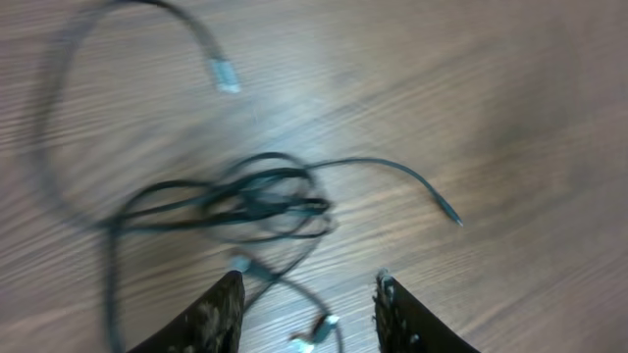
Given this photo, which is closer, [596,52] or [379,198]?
[379,198]

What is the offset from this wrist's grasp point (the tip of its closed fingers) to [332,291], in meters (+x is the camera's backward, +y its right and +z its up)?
(-0.214, 0.017, -0.078)

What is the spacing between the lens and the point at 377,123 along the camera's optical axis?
1.035ft

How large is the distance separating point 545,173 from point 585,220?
8.2 cm

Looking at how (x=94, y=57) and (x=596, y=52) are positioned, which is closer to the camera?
(x=94, y=57)

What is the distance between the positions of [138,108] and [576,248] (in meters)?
0.492

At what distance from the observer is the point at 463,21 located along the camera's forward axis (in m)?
0.334

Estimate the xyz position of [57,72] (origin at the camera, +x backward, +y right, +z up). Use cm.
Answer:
(-25.5, -20.9, 8.5)

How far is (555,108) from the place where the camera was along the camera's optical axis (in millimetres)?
362

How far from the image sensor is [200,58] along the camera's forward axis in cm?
27.9

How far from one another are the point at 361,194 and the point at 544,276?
0.245m

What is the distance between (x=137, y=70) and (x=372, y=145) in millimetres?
220

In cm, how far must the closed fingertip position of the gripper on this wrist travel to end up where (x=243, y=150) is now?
21.1

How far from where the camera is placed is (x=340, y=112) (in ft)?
1.008

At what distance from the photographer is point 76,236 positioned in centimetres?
26.0

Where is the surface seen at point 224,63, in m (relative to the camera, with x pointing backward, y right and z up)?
(-0.283, -0.081, 0.101)

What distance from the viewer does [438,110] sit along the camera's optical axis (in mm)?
330

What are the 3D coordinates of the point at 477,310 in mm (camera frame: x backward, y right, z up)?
(-346, 177, -146)

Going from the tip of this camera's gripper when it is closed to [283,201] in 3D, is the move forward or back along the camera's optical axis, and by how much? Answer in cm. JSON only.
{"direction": "forward", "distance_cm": 20.2}

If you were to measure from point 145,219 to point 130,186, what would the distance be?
0.099 feet

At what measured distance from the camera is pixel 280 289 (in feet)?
0.978

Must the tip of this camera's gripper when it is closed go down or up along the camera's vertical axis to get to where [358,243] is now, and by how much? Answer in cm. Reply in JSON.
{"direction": "down", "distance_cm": 3.2}

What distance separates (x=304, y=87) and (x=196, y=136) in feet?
0.353

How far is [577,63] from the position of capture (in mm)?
368

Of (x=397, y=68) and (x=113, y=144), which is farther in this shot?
(x=397, y=68)
